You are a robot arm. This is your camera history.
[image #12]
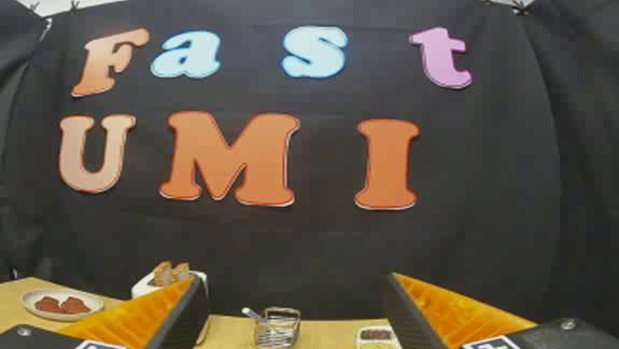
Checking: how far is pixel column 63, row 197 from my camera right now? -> 35.1 inches
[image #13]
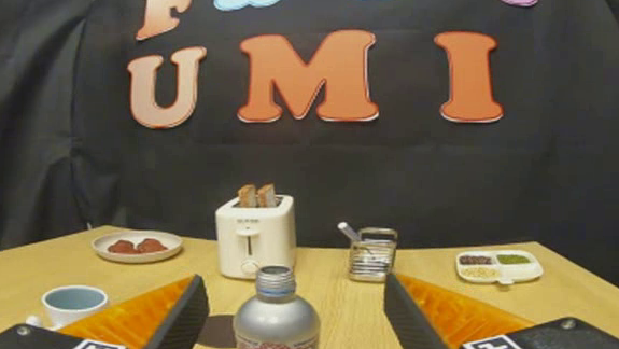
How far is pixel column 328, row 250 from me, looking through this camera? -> 31.4 inches
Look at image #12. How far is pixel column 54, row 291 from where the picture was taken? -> 28.7 inches
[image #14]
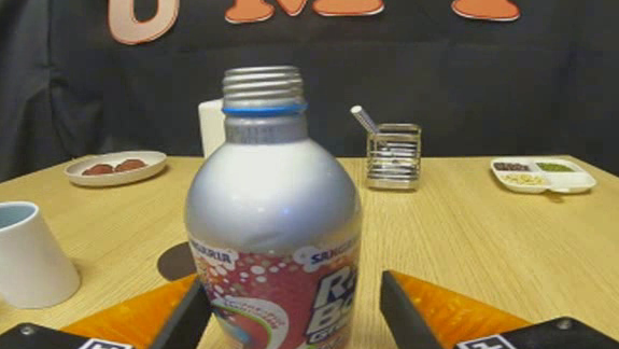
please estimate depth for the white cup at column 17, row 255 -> 7.6 inches
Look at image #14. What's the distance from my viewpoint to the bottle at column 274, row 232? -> 4.6 inches
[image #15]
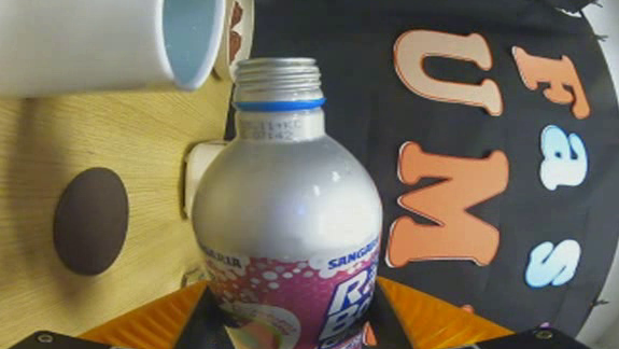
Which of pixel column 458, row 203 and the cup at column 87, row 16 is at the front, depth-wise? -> the cup at column 87, row 16
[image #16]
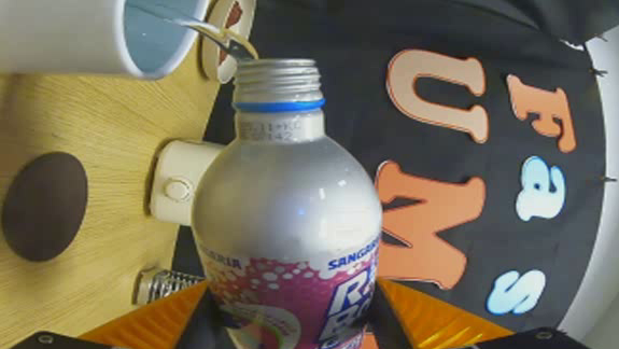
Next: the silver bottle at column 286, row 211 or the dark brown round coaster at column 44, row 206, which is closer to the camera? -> the silver bottle
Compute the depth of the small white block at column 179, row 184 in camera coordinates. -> 15.9 inches
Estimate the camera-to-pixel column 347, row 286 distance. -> 4.3 inches
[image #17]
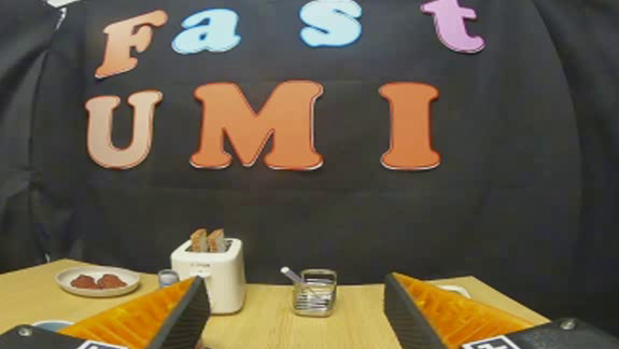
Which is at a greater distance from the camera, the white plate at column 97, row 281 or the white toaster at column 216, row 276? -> the white plate
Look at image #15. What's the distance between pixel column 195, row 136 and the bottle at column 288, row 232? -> 15.1 inches
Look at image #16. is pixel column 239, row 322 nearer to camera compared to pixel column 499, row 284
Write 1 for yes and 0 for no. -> 1
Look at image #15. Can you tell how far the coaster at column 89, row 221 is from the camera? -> 9.1 inches
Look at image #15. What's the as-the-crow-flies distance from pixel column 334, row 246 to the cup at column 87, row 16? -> 4.9 inches
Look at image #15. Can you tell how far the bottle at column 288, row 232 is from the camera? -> 3.8 inches
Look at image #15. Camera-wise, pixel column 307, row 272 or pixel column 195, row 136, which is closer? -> pixel column 307, row 272
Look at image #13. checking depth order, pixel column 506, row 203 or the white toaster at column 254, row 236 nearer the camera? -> the white toaster at column 254, row 236
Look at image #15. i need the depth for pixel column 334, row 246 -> 4.0 inches
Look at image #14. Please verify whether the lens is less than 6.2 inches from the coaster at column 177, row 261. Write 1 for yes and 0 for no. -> 0
